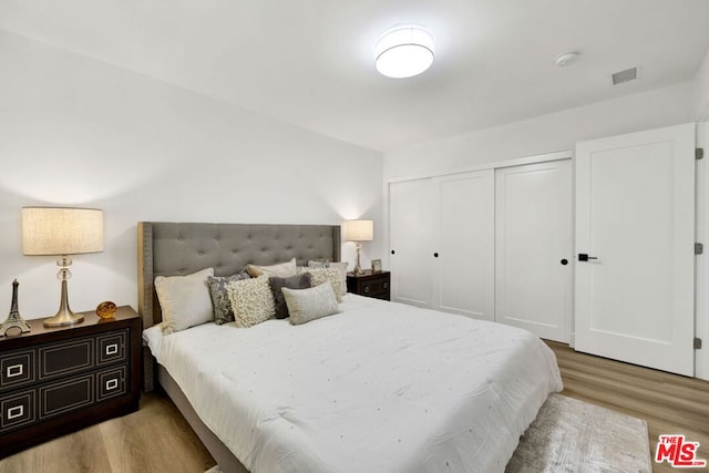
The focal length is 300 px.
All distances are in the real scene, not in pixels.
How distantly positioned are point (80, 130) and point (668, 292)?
4810 millimetres

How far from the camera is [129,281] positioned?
233 centimetres

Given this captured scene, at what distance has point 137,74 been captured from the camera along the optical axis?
2.34 metres

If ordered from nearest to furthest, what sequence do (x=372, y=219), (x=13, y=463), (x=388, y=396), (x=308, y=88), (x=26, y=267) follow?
(x=388, y=396) → (x=13, y=463) → (x=26, y=267) → (x=308, y=88) → (x=372, y=219)

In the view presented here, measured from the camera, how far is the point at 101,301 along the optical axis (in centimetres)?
221

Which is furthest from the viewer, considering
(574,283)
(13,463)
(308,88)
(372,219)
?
(372,219)

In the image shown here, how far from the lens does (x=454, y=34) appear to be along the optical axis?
6.14ft

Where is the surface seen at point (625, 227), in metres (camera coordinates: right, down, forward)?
(2.48, -0.08, 2.75)

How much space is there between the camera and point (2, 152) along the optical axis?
1861mm

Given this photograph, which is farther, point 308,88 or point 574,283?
point 574,283

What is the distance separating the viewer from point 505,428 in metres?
1.32

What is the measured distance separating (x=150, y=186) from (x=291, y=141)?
4.95ft

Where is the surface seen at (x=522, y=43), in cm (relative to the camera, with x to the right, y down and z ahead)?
(110, -126, 197)

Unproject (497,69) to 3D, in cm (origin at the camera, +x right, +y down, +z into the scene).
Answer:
(109, -127, 228)

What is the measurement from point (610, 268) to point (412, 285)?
2257 millimetres

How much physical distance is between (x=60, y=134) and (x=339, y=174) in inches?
104

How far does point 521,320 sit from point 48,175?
4.46 metres

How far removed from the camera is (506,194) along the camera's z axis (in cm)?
356

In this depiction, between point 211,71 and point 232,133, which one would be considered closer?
point 211,71

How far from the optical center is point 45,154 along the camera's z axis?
2.00 m

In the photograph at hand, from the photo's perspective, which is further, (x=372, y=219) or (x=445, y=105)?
(x=372, y=219)

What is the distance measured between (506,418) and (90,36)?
126 inches

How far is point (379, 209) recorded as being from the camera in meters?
4.61
